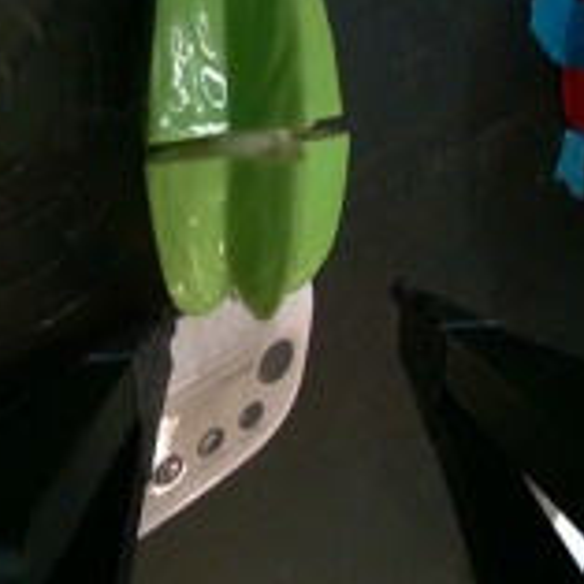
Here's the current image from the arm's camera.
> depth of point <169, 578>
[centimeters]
21.7 centimeters
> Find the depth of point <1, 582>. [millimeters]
70 millimeters
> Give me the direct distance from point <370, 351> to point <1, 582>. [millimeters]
188 millimeters
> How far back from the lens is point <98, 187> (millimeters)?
145 millimeters
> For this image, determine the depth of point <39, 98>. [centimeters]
13.3 centimeters
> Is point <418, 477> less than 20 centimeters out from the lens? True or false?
false
